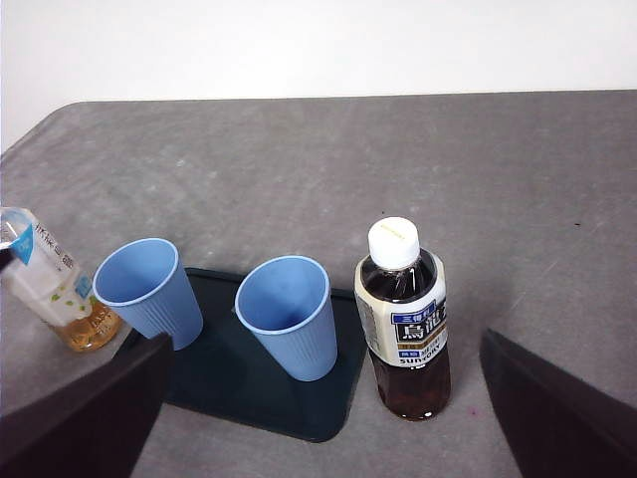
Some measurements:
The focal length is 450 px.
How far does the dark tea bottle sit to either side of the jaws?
right by 4.5cm
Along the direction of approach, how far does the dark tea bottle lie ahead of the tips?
14.7cm
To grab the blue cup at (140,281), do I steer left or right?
left
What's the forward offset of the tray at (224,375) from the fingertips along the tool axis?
27.0cm
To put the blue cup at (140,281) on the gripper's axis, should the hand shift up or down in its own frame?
down
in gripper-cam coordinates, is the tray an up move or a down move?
down
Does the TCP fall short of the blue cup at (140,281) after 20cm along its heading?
yes
